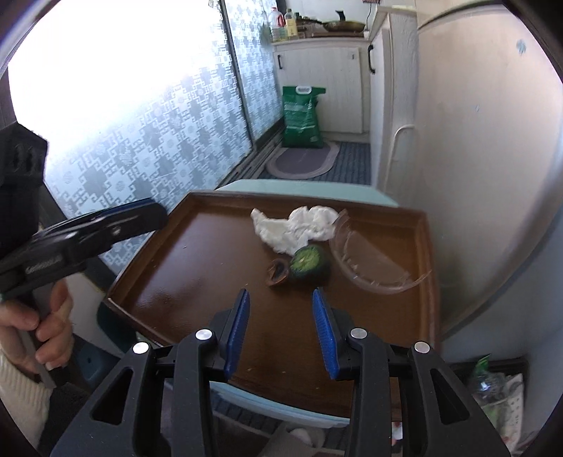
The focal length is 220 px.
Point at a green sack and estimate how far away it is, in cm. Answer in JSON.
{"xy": [302, 132], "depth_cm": 121.8}
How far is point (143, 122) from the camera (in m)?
0.450
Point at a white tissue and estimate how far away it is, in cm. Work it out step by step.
Position in the image: (286, 235)
Endpoints: (255, 232), (334, 229)
Span in pixels = sqrt((334 - 255)^2 + (232 - 229)^2) = 79 px
Actual span ≈ 6.7 cm
Depth = focal length * actual span / span in pixels = 220 * 6.7 / 79 = 18.7 cm
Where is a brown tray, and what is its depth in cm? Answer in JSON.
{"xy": [188, 273], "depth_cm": 18.5}
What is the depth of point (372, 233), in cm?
18.5
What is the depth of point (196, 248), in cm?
20.6
